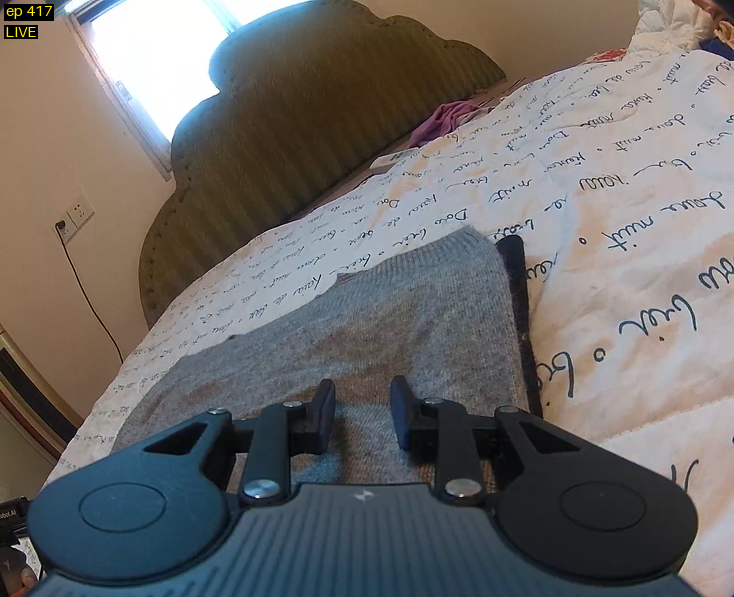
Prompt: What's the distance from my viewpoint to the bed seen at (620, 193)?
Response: About 16.7cm.

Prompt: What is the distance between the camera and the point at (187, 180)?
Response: Looks like 97.6cm.

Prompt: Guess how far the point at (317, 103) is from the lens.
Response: Roughly 112.5cm from the viewpoint.

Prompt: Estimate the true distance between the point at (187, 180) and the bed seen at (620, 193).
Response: ~115.8cm

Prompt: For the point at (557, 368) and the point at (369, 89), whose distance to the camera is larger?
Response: The point at (369, 89) is farther.

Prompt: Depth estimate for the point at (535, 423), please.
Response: Depth: 7.6cm.

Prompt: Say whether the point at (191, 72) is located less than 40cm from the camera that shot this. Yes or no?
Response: No.

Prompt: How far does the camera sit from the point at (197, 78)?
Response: Roughly 98.7cm from the viewpoint.

